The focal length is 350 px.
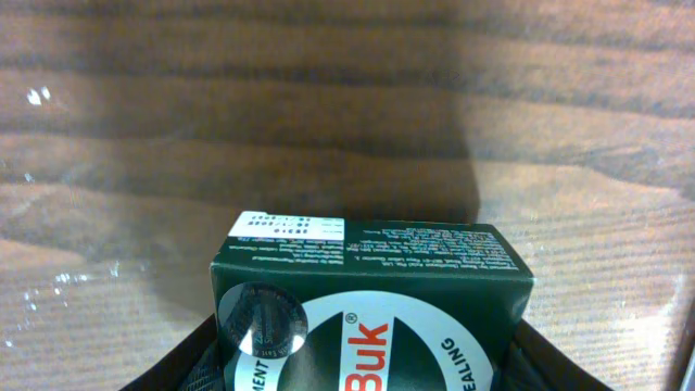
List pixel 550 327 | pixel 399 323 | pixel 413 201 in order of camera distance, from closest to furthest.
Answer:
pixel 399 323 → pixel 413 201 → pixel 550 327

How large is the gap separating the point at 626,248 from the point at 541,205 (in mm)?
35

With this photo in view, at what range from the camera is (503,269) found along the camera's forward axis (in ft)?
0.227

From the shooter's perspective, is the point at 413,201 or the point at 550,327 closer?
the point at 413,201

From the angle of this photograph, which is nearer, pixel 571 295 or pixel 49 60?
pixel 49 60

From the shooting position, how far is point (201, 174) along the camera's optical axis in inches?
3.23

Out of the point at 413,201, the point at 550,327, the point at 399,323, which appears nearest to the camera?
the point at 399,323

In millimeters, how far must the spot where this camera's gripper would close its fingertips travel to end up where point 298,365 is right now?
26

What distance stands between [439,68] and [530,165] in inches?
1.42

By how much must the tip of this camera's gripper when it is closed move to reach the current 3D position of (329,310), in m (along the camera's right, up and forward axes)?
(-0.003, 0.012, -0.028)

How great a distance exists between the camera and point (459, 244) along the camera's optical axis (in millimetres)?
77

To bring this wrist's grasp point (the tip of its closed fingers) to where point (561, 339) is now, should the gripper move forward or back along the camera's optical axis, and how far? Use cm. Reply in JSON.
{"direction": "forward", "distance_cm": 2.2}

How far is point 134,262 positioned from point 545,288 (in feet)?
0.384

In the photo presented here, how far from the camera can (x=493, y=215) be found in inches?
3.77

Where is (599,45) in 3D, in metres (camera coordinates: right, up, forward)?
(0.059, 0.035, 0.082)

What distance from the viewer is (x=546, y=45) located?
0.264 ft

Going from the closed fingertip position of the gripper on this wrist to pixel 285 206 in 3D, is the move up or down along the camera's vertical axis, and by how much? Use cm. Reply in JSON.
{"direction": "up", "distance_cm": 3.1}

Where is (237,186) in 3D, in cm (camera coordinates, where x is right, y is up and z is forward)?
(-2.7, 0.2, 8.4)

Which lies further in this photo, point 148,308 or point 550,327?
point 550,327

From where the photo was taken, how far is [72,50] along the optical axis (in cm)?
7.0

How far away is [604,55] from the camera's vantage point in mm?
83

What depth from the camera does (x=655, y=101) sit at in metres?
0.089

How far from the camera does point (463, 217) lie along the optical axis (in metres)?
0.095

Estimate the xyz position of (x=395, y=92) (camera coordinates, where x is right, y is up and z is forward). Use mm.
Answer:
(10, 23, 80)

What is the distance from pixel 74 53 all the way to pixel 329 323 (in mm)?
74

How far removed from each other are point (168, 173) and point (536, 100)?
0.292 ft

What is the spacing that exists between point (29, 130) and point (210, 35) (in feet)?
0.144
